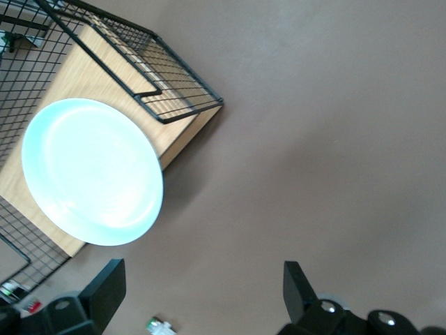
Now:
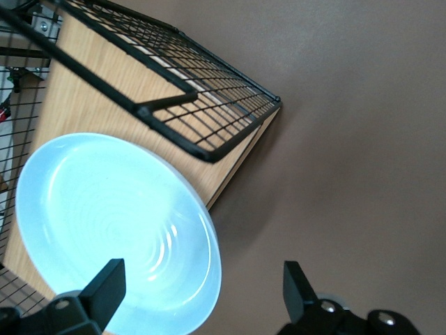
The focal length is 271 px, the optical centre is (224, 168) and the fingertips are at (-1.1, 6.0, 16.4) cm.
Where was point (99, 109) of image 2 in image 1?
[97, 85]
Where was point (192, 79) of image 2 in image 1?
[162, 80]
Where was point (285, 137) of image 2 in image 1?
[222, 128]
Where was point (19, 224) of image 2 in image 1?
[22, 157]
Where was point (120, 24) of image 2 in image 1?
[116, 29]
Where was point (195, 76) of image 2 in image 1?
[164, 78]
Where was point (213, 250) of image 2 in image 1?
[159, 186]
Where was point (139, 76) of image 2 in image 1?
[128, 71]
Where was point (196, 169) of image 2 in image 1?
[155, 134]
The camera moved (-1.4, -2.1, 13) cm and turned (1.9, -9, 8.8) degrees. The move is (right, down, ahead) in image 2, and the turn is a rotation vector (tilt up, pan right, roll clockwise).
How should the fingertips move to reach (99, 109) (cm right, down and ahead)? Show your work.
In image 1: (97, 85)
Lens distortion: small
With the camera's turn undone = (97, 85) rotated by (-1.9, 9, -8.8) degrees = (137, 115)
Disparity in x = 137 - 99 = 38 px
Pixels from centre = 137 - 224 = -87 px
Depth = (focal length × move right - pixels from centre × move ahead) / disparity = (271 × (-1.4) - (-87) × 13) / 38 = (-379.4 - (-1131)) / 38 = 751.6 / 38 = 19.8 cm
Right of the camera ≈ -9.3 cm
Down from the camera ≈ -4.4 cm
From the fingertips = (right, down, depth) - fingertips = (-9.3, -4.4, 19.8) - (-1.1, 6.0, 16.4) = (-8.2, -10.4, 3.4) cm
Is that point where the fingertips would close? no
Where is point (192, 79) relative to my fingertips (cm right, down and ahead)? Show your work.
In image 1: (162, 80)
Lens distortion: small
With the camera's turn undone = (162, 80) rotated by (-1.9, 9, -8.8) degrees = (194, 99)
Disparity in y = 99 - 79 = 20 px
Pixels from centre = 99 - 168 = -69 px
Depth = (focal length × move down - pixels from centre × move ahead) / disparity = (271 × (-2.1) - (-69) × 13) / 20 = (-569.1 - (-897)) / 20 = 327.9 / 20 = 16.4 cm
Right of the camera = (x - centre x) × depth / focal length = (192 - 224) × 16.4 / 271 = -1.9 cm
Down from the camera = (y - centre y) × depth / focal length = (79 - 168) × 16.4 / 271 = -5.4 cm
From the fingertips = (right, down, depth) - fingertips = (-1.9, -5.4, 16.4) - (-1.1, 6.0, 16.4) = (-0.8, -11.4, 0.0) cm
Is that point where the fingertips would close? no
